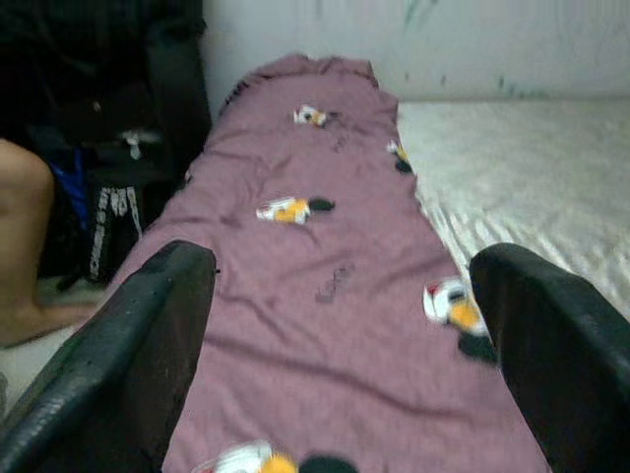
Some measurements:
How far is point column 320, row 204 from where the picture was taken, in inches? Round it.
28 inches
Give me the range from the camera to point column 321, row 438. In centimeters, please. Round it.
36 centimeters
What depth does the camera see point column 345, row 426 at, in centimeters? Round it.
37 centimeters
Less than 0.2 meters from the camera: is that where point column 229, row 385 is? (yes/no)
no
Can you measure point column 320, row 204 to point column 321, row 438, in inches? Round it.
17 inches
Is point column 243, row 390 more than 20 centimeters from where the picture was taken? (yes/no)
yes
